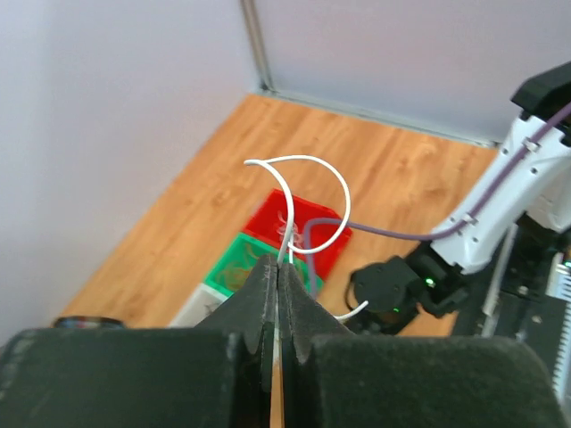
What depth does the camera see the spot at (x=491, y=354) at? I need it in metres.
~0.034 metres
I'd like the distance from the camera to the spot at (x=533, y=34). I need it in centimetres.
~72.4 centimetres
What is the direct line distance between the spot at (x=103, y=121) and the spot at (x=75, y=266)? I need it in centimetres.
~30.7 centimetres
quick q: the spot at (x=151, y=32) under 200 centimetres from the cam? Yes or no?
Yes
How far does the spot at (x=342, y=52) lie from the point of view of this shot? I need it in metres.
~0.962 metres
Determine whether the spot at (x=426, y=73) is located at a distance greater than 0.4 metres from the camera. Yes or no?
Yes
